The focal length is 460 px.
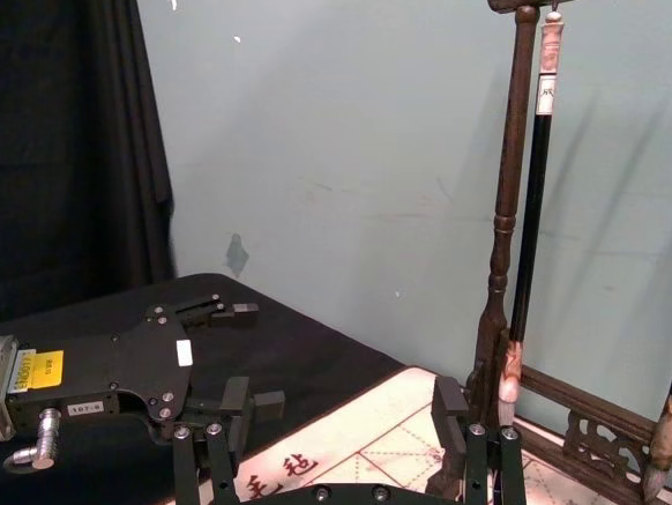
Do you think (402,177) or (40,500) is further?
(402,177)

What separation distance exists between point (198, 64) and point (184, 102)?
0.084 meters

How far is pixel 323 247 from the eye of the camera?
59.1 centimetres

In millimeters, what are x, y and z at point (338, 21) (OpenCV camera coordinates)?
(3, -255, 497)

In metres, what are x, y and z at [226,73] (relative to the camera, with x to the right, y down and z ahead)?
(-0.164, -0.269, 0.673)

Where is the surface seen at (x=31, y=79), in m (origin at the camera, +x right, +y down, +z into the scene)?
(-0.533, -0.304, 0.768)

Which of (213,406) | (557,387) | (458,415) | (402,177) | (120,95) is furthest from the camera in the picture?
(120,95)

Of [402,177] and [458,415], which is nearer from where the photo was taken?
[458,415]

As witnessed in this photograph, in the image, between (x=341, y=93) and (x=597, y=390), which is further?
(x=341, y=93)

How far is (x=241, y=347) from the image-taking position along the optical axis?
1.802ft

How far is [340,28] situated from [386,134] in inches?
5.23

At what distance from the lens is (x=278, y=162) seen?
625mm

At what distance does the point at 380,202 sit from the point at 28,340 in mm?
477

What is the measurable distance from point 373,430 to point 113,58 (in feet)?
2.554

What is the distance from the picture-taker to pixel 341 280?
0.578 metres

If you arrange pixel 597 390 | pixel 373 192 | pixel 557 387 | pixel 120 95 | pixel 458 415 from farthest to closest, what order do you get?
pixel 120 95, pixel 373 192, pixel 597 390, pixel 557 387, pixel 458 415

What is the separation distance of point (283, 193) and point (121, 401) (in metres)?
0.411

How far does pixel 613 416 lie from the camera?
26.6cm

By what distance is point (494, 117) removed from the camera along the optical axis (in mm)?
394

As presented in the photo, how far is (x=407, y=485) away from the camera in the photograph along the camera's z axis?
13.67 inches

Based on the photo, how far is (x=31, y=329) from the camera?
0.589m

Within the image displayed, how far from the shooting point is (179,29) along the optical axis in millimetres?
749
